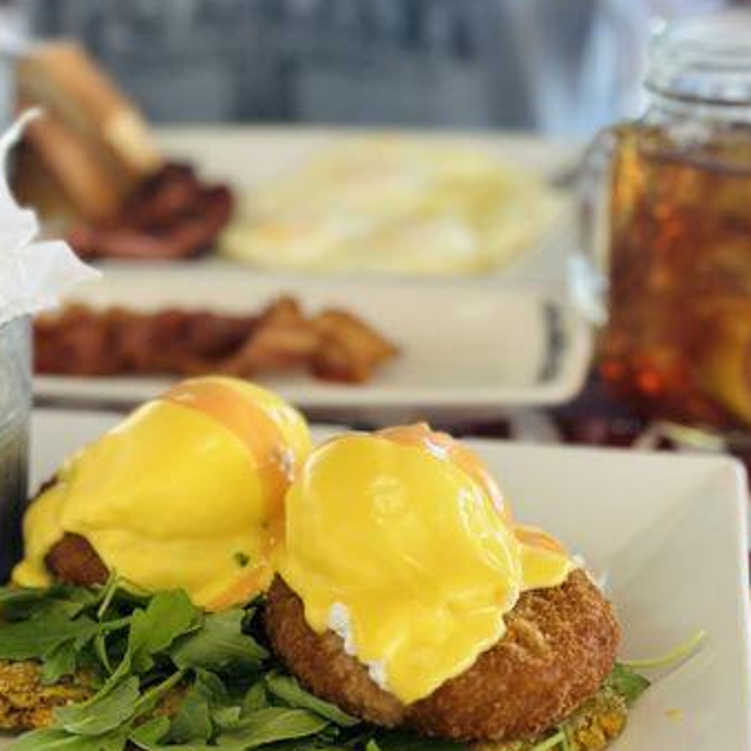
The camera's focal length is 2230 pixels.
The front-to-back separation from the mason jar at (738, 228) back to the white rectangular plate at (407, 314) is 0.109 m.
By my estimate, the crab cake at (491, 685) is 0.508 m from the camera.
The poached egg at (180, 493) appears at a camera distance of 0.549 m.
From the camera, the point at (319, 255) is more distant than the point at (182, 674) by 0.337 m.
The distance of the crab cake at (491, 685) from the white rectangular plate at (407, 314) is about 0.291 m.
Comparing how far the point at (637, 204) and the point at (429, 688) are from the camera, the farther is the point at (637, 204).
